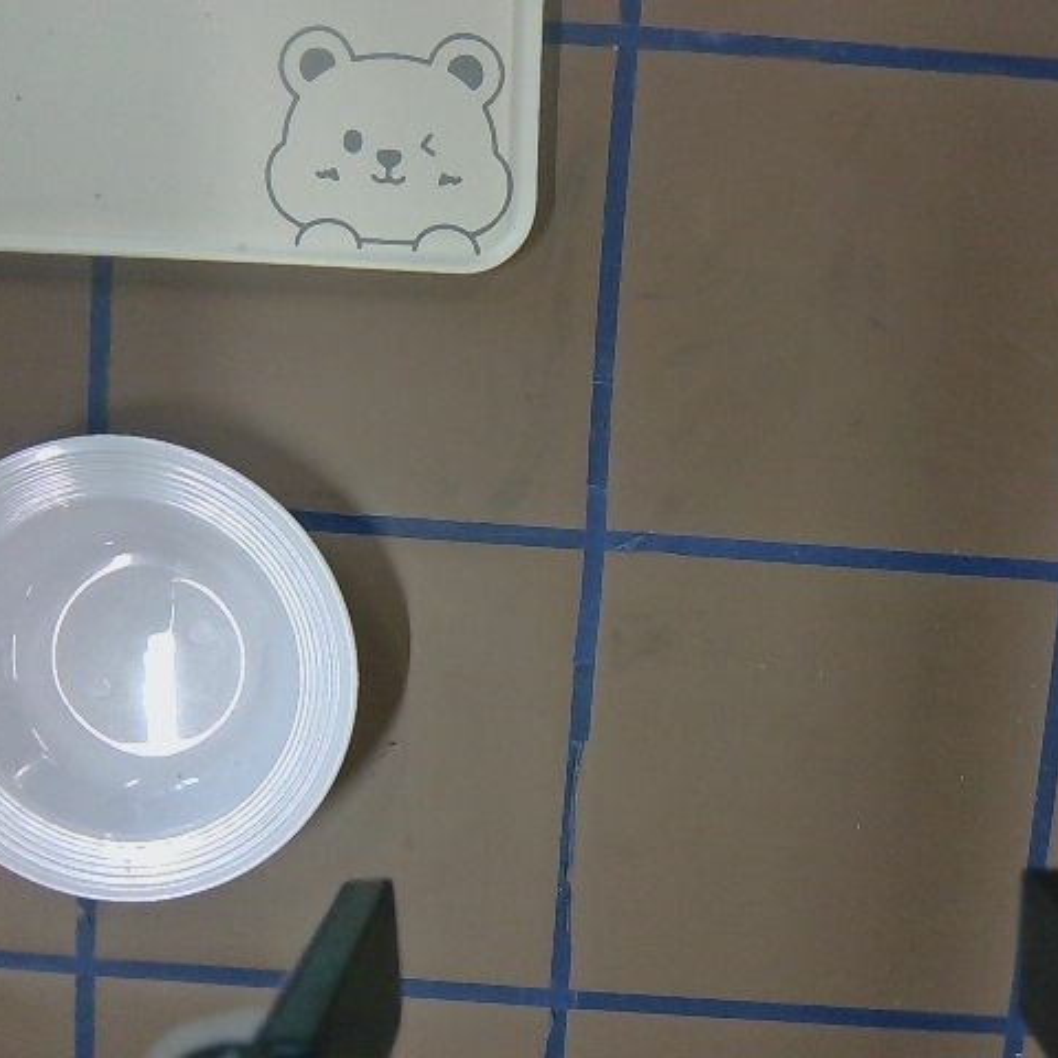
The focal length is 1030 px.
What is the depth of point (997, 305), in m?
0.496
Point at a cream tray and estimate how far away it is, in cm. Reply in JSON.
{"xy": [139, 133], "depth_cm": 48.4}
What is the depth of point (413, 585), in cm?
51.0
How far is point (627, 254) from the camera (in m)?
0.493
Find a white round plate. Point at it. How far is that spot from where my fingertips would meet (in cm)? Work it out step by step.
Where the fingertips would meet: pixel (701, 898), depth ≈ 16.0 cm
White round plate: pixel (126, 668), depth ≈ 50.7 cm
Forward = object depth − fingertip depth = 50.7 − 16.0 = 34.7 cm
Right of the fingertips ≈ -25.9 cm
Down from the fingertips ≈ 1.2 cm
Total distance = √(forward² + right² + down²) = √(34.7² + (-25.9)² + 1.2²) = 43.3 cm
